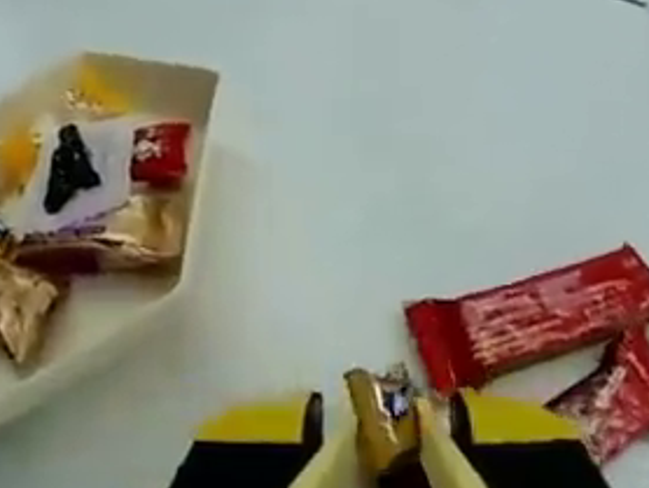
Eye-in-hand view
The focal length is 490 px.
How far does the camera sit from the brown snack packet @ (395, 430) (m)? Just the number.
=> 0.111
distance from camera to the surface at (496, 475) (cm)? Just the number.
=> 7.4
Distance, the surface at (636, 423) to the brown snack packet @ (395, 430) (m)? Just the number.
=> 0.075
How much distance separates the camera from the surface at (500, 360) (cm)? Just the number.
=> 13.6
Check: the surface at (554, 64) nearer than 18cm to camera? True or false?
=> False
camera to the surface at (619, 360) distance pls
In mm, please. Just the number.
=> 130
